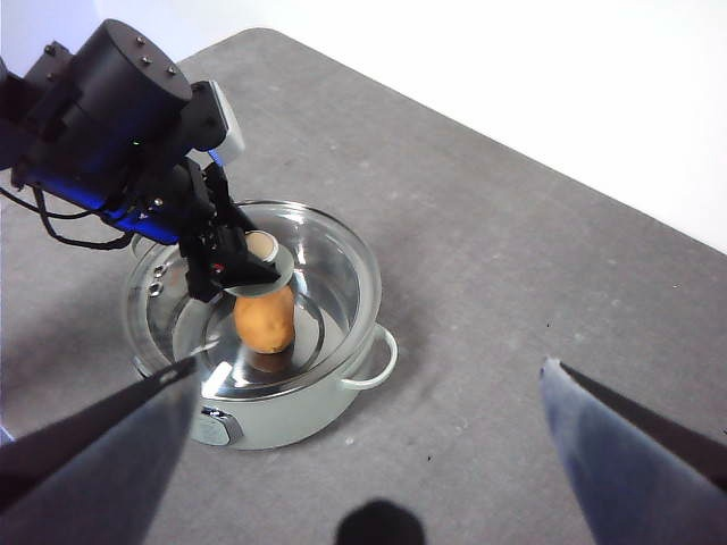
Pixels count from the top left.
| the pot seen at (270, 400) horizontal offset from tool tip | 8.5 centimetres to the left |
| vertical error from the tool axis to the pot, wrist view | 18.7 centimetres down |
| lateral correction for the handle seen at (382, 334) | right |
| the pot forward distance from tips along the tool axis | 25.0 centimetres |
